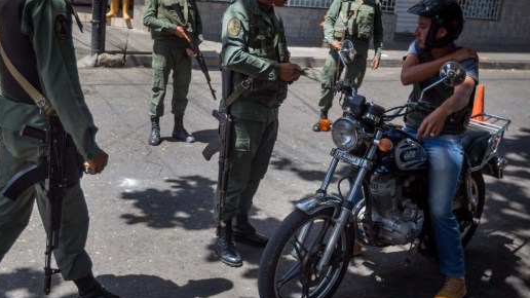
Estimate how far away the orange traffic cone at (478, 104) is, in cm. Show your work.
Edge pixels: (479, 84), (478, 120)
True size: about 28.2 cm
Size in the image = sqrt((479 - 478)^2 + (120 - 84)^2) = 36 px
Focal length: about 590 px
Depth = focal length * true size / size in the image = 590 * 28.2 / 36 = 462.2 cm
